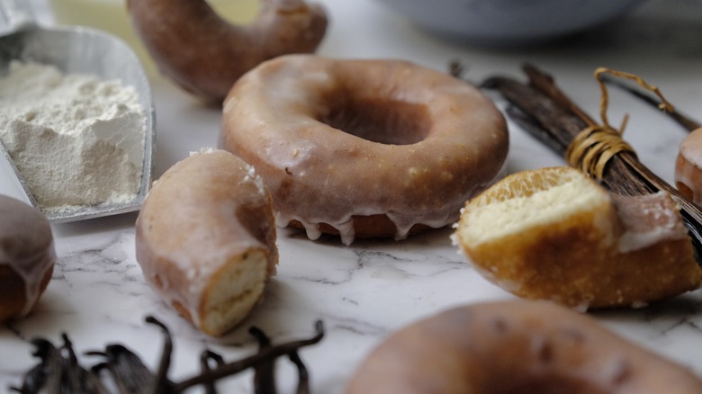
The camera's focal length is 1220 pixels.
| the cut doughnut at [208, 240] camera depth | 13.3in. |
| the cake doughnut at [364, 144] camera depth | 15.3in. |
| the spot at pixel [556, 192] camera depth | 13.9in. |
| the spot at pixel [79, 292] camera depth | 14.4in. |
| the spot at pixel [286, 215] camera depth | 15.4in. |
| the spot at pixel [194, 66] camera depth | 18.4in. |
